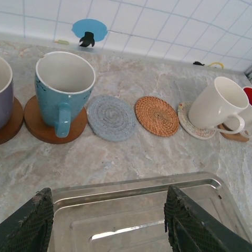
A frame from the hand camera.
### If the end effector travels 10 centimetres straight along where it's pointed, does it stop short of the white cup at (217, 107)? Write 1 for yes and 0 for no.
1

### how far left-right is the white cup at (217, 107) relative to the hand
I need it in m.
0.213 metres right, approximately.

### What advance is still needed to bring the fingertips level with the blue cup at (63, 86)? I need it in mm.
258 millimetres forward.

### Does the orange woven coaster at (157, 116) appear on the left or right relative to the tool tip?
Going by the photo, right.

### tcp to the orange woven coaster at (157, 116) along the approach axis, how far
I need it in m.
Roughly 0.342 metres ahead of the tips.

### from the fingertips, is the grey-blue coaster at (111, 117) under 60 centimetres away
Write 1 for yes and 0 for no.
1

